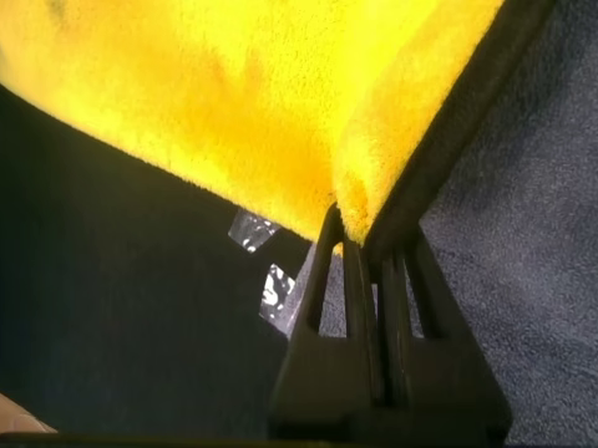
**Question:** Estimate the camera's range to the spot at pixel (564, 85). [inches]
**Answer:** Roughly 4.3 in.

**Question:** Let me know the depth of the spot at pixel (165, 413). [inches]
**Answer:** Roughly 8.8 in.

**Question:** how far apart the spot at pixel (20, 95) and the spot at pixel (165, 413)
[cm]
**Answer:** Roughly 17.4 cm.

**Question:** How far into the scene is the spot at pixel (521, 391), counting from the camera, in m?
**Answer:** Roughly 0.128 m.

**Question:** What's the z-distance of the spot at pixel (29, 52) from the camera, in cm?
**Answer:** Roughly 18.4 cm.

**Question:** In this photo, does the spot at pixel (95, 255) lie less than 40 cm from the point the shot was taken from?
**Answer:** Yes.

